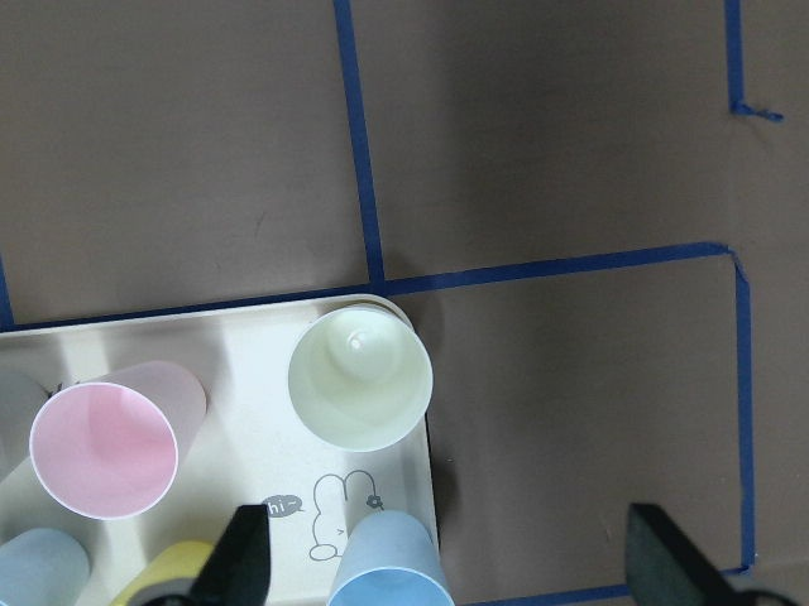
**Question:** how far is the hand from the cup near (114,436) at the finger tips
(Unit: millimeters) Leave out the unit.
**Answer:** 283

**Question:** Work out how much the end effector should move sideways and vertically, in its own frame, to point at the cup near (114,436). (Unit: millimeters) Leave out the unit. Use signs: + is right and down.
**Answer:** -196, 47

